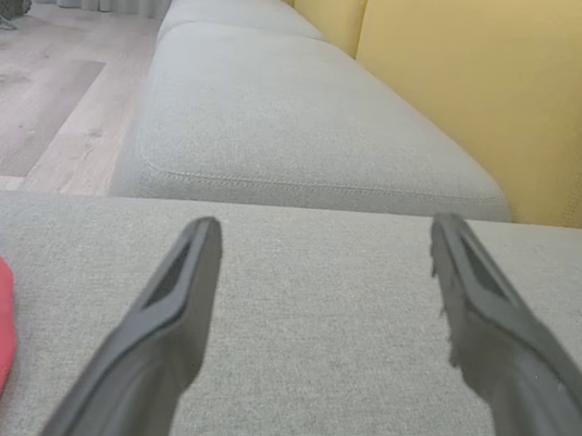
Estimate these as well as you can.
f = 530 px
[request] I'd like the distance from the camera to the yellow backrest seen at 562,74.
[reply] 735 mm
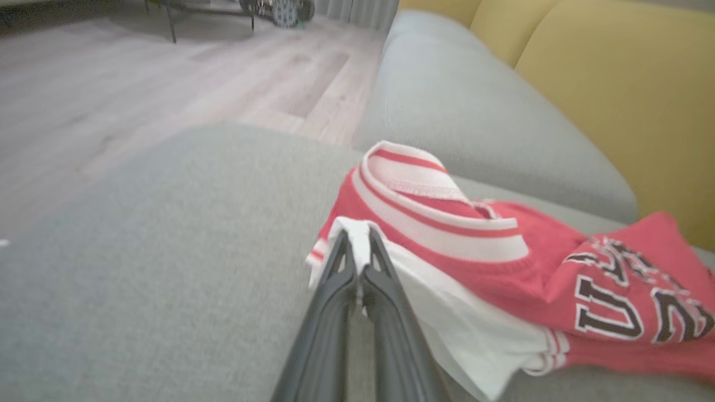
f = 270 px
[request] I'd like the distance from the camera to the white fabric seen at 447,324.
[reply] 121 mm
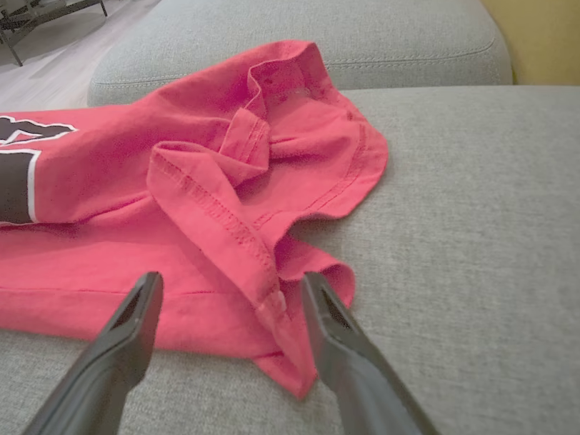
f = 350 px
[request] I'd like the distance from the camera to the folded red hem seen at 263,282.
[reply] 114 mm
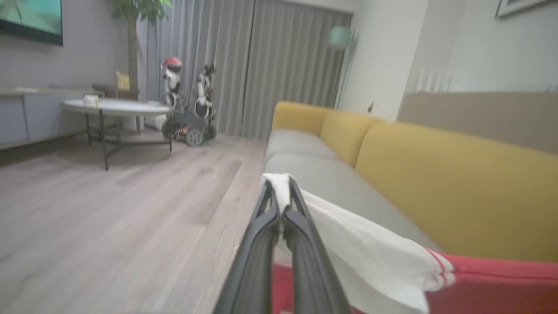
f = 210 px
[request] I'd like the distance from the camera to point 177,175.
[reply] 1651 mm
